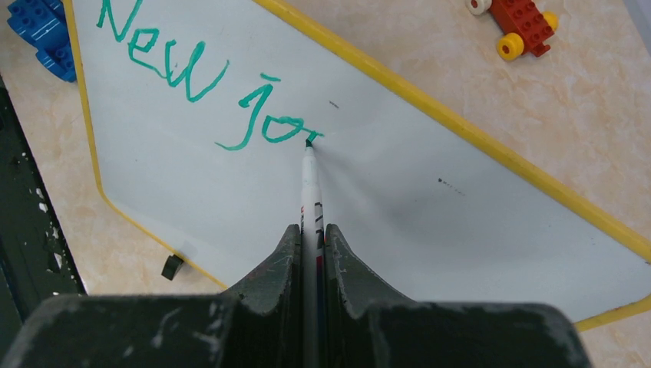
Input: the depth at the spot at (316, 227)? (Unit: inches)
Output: Approximately 5.3 inches.
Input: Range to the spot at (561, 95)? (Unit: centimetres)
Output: Roughly 38.5 centimetres.
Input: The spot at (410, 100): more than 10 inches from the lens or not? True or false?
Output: False.
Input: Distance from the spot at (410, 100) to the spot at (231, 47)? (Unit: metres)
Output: 0.094 metres
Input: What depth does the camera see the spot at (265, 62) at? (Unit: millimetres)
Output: 164 millimetres, roughly.
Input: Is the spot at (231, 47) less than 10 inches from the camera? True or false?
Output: True.
